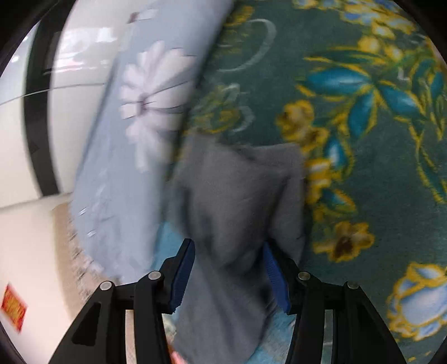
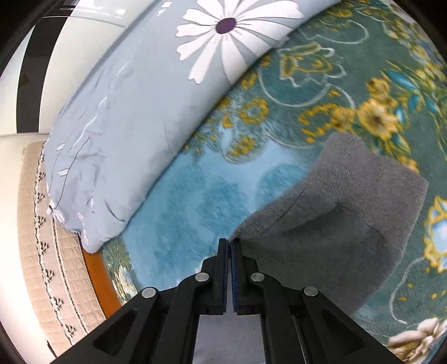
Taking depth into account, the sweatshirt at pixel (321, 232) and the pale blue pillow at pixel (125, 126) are 401 millimeters apart.
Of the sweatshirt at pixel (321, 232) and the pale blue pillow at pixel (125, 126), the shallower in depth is the sweatshirt.
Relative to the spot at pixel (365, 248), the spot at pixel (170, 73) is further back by 99 millimeters.
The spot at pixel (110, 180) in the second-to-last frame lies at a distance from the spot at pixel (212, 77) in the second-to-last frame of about 443 millimeters.
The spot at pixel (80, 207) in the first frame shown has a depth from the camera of 673 millimeters.
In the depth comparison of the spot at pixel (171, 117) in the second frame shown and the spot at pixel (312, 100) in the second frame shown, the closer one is the spot at pixel (312, 100) in the second frame shown.
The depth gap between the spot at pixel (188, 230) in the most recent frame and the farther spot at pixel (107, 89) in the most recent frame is 69 millimeters.
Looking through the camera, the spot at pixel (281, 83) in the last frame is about 164 millimeters away.
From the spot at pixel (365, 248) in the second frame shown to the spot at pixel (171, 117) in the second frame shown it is 300 millimeters.
